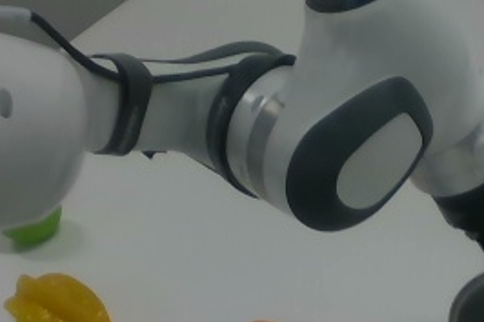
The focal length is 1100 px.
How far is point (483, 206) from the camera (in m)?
0.809
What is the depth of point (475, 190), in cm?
80.2
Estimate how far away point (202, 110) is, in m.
0.757
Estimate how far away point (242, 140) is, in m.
0.723
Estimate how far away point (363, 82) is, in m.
0.693
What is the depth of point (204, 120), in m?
0.757
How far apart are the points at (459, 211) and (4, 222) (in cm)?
36.2
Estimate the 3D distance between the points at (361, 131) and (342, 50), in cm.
5.2
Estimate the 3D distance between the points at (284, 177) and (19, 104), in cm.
19.3
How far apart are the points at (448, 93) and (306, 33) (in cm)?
10.4
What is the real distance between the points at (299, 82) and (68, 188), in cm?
17.3
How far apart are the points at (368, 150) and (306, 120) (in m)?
0.043
